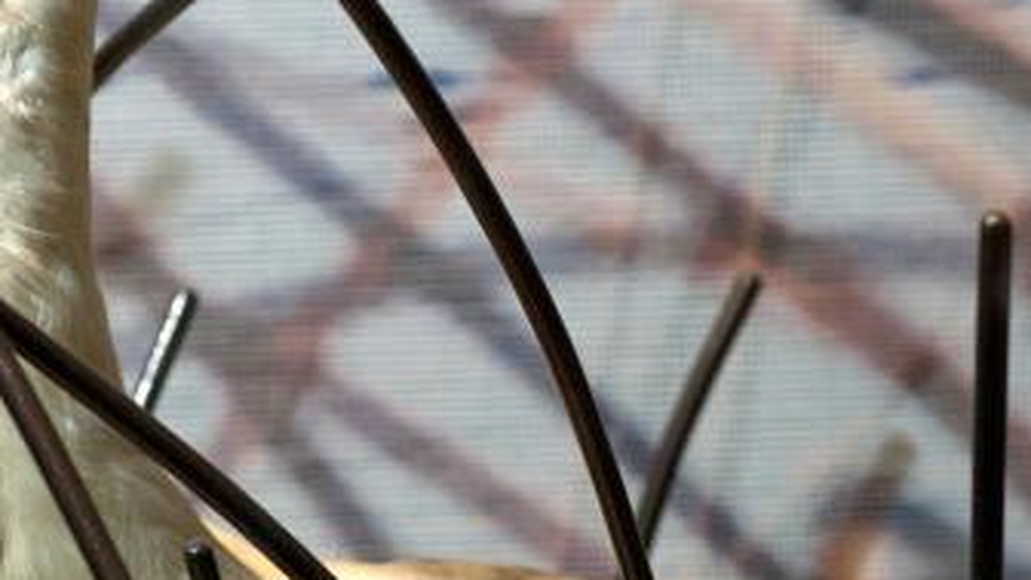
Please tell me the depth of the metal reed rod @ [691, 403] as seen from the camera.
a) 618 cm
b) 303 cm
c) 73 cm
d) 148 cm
d)
